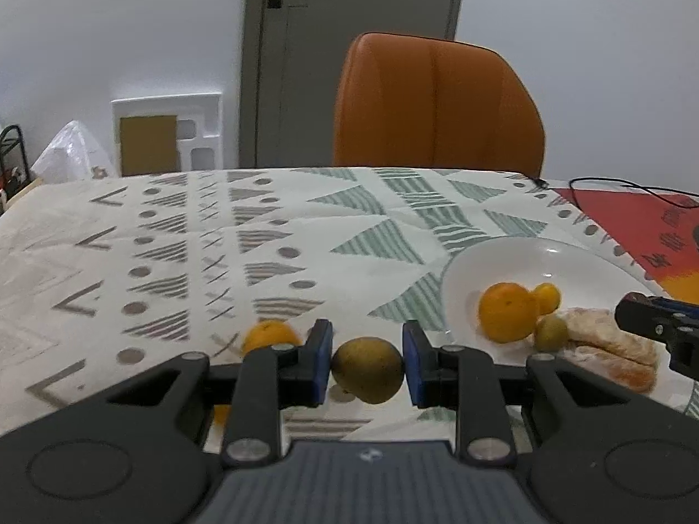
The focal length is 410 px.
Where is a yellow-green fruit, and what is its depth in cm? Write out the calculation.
Location: (365, 365)
Endpoints: (346, 391), (392, 345)
Span in the image = √((392 − 346)² + (391 − 345)²) = 65 px
Real span ≈ 2.1 cm
Depth = focal length × real span ÷ span in the image = 410 × 2.1 ÷ 65 = 13.2 cm
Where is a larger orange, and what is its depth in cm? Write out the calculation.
Location: (506, 308)
Endpoints: (507, 282), (507, 342)
Span in the image = 342 − 282 = 60 px
Real span ≈ 4.1 cm
Depth = focal length × real span ÷ span in the image = 410 × 4.1 ÷ 60 = 28.0 cm
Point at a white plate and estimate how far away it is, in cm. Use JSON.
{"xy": [589, 281], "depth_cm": 32.1}
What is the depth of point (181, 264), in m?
0.31
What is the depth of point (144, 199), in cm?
38.3
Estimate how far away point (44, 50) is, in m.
1.12
